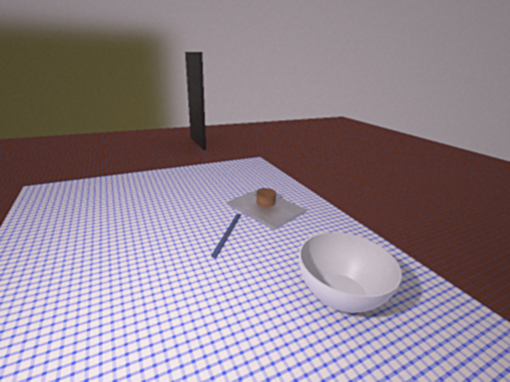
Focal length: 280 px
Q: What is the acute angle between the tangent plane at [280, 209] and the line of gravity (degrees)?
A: 89 deg
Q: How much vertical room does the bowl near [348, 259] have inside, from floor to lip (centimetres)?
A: 7 centimeters
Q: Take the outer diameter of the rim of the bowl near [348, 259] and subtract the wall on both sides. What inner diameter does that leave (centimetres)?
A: 15 centimeters
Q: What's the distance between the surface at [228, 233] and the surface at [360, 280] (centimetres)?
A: 28 centimeters
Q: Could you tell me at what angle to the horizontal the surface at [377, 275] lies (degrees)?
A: 58 deg
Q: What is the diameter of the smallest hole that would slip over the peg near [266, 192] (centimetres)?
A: 5 centimeters
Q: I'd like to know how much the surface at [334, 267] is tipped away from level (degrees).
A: 48 deg
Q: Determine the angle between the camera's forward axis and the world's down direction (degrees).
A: 65 deg
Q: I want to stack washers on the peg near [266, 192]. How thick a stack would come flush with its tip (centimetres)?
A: 3 centimeters
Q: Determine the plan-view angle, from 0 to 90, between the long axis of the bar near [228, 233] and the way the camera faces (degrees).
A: 13 deg
